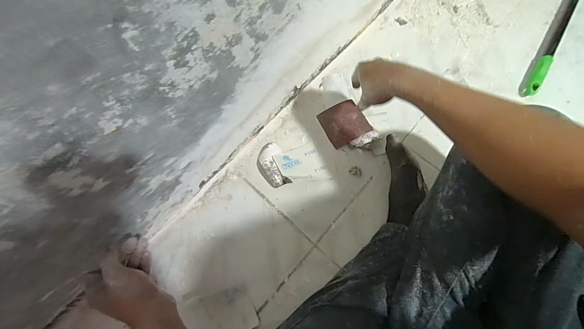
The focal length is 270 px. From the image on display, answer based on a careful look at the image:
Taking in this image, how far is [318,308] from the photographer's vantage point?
41.8cm

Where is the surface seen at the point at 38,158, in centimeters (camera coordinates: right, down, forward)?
(-24.4, -0.5, 26.2)

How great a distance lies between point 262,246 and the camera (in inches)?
21.35

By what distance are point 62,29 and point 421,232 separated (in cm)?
49.5

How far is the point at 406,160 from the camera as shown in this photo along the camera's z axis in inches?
20.11

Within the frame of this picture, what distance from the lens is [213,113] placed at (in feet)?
1.452

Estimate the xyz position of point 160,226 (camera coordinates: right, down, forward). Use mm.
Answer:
(-273, 129, 566)

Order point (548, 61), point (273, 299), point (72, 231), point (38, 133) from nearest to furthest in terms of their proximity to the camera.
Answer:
point (38, 133), point (72, 231), point (273, 299), point (548, 61)

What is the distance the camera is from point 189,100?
37.9cm

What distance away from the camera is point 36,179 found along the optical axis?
10.89 inches

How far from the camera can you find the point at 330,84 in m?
0.666

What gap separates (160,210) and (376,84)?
43.8cm

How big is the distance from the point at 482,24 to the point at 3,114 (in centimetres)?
97.8

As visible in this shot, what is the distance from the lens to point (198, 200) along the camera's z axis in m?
0.581

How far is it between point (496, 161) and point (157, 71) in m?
0.389

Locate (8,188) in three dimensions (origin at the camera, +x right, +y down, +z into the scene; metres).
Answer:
(-0.274, 0.023, 0.263)

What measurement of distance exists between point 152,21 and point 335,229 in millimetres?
460

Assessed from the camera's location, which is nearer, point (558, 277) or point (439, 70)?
point (558, 277)

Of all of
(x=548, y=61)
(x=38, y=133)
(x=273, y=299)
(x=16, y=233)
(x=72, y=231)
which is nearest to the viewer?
(x=38, y=133)

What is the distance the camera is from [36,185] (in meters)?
0.281

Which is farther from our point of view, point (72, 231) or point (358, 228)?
point (358, 228)

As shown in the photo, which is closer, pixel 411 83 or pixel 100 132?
pixel 100 132

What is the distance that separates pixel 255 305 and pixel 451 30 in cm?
83.3
